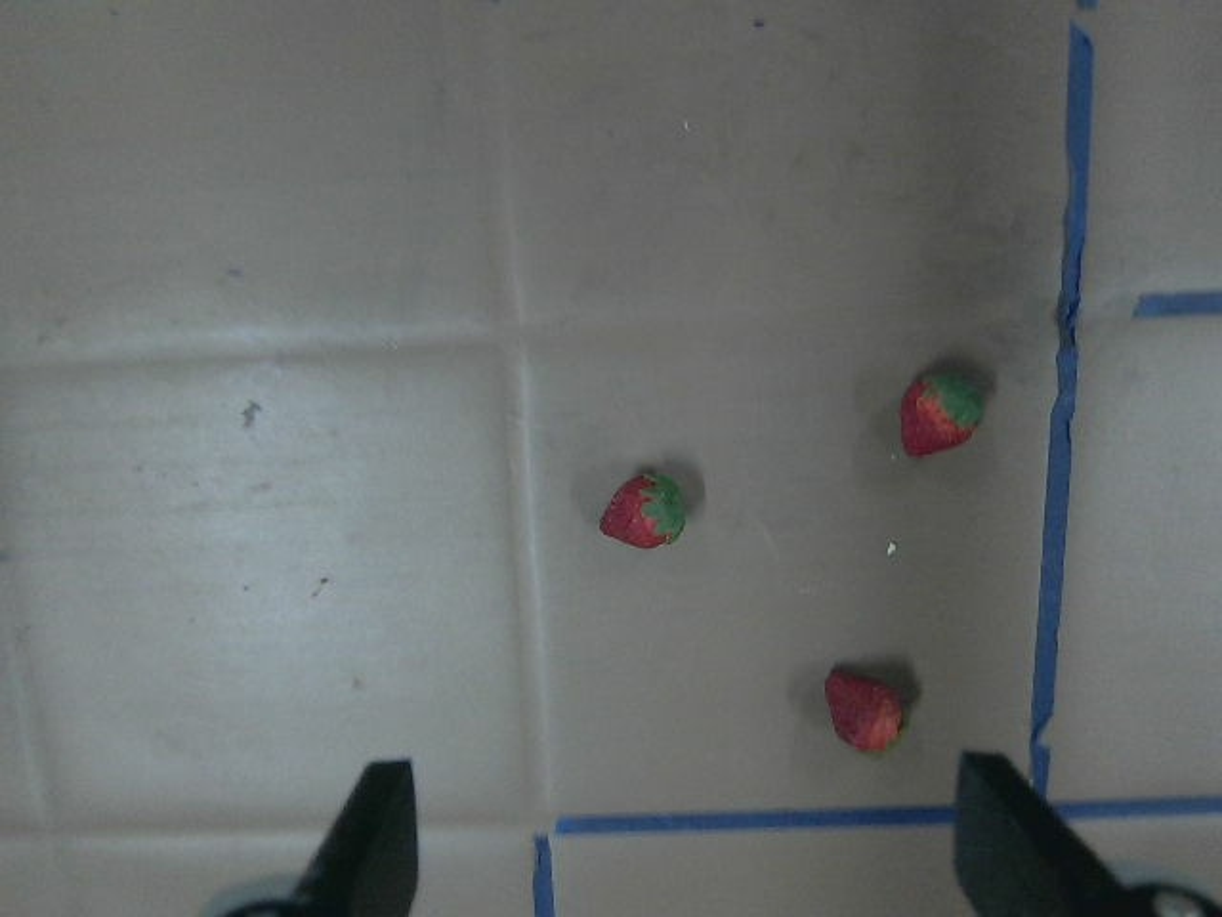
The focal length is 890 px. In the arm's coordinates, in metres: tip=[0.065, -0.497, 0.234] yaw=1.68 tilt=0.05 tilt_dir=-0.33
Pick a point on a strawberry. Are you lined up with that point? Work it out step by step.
Strawberry: pixel (642, 516)
Where the gripper would land: (658, 525)
Offset right in the image ~ -0.007 m
Offset up in the image ~ 0.004 m
Image right, in the arm's axes = (cos(yaw), sin(yaw)) = (cos(1.68), sin(1.68)) = (-0.109, 0.994)
Image up, in the arm's axes = (-sin(yaw), cos(yaw)) = (-0.994, -0.109)
Move = offset right * image right + offset up * image up = -0.007 * (-0.109, 0.994) + 0.004 * (-0.994, -0.109) = (-0.003, -0.007) m
New position = tip + move = (0.065, -0.497) + (-0.003, -0.007) = (0.062, -0.504) m
Length of the move = sqrt((-0.003)**2 + (-0.007)**2) = 0.008 m
Lined up (within 0.02 m)? 0.008 < 0.02, so yes
